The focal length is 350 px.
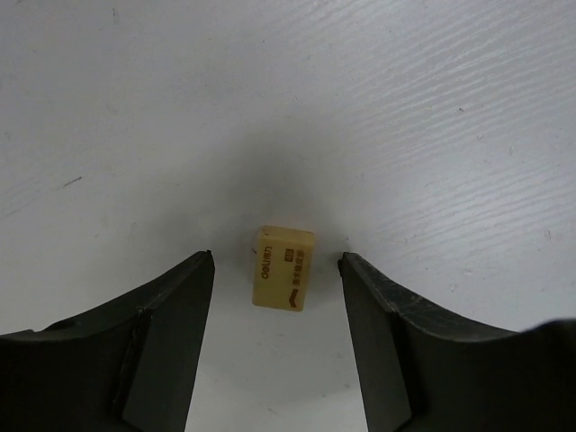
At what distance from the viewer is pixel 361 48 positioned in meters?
0.118

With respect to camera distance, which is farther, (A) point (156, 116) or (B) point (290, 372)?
(B) point (290, 372)

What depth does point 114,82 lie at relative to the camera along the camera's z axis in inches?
5.03

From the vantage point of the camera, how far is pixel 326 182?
0.135 metres

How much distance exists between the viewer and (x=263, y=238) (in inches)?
5.31

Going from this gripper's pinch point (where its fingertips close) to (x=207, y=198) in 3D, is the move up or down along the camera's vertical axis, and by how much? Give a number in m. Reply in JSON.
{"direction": "up", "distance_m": 0.025}

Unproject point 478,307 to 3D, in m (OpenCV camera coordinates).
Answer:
(0.081, 0.037, 0.150)

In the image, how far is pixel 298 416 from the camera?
0.182m

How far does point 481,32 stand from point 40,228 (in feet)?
0.616

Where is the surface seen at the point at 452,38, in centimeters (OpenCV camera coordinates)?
(5.3, -6.0, 11.4)

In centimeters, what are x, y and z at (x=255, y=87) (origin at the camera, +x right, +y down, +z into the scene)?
(-1.3, -4.7, 12.5)

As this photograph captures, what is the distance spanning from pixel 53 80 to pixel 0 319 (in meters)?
0.124

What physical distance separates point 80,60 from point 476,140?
14.6cm

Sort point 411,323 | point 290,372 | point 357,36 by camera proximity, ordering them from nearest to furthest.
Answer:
point 411,323, point 357,36, point 290,372

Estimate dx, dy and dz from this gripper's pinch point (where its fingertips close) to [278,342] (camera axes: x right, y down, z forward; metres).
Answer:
(0.000, 0.041, 0.016)

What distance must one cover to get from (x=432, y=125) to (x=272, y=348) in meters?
0.119

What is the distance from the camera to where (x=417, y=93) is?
0.398ft

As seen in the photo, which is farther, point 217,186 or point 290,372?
point 290,372

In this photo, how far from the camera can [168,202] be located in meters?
0.143

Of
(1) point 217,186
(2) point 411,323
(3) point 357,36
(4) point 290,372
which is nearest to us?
(2) point 411,323

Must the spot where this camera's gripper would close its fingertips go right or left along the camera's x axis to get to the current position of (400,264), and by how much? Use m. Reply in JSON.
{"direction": "right", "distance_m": 0.052}

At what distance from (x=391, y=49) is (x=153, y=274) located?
0.429 feet

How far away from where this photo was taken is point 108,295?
6.42 inches

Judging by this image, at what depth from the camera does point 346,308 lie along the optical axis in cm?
14.1

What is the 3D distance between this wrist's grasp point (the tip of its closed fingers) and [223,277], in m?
0.025

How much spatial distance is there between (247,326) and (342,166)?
85mm
